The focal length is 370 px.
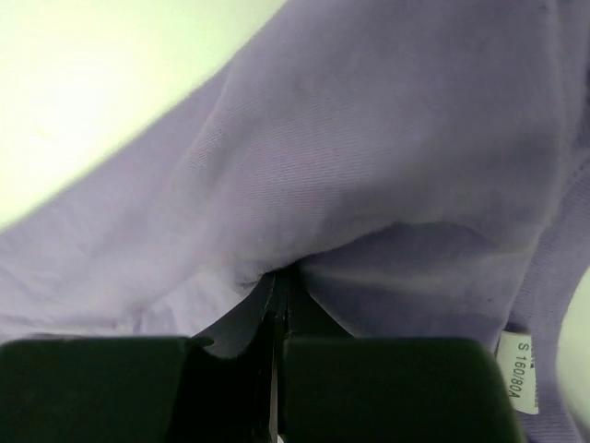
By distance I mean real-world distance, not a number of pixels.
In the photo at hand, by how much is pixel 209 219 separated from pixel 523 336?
0.393 feet

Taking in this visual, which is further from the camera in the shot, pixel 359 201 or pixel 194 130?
pixel 194 130

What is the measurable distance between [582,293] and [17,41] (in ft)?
0.755

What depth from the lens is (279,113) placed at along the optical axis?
0.371 feet

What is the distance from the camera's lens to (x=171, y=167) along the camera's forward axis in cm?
15.0

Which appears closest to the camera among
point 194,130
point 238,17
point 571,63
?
point 571,63

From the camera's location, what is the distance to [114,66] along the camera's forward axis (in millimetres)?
136

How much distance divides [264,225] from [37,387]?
0.098m

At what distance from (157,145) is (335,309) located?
98 mm

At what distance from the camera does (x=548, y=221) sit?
10.5 centimetres

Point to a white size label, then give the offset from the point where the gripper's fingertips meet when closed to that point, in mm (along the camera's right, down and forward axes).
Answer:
[521,362], offset (82, 28, -28)

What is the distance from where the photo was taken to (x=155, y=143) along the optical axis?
15.1 centimetres

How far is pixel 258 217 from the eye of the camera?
0.127 meters

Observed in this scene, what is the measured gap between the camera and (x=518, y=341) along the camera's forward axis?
12.0 centimetres

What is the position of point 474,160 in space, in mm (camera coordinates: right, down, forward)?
(51, -18, 102)

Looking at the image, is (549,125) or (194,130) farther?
(194,130)

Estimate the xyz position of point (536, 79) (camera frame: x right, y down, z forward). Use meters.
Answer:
(0.062, -0.036, 0.091)

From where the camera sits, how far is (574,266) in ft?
0.348
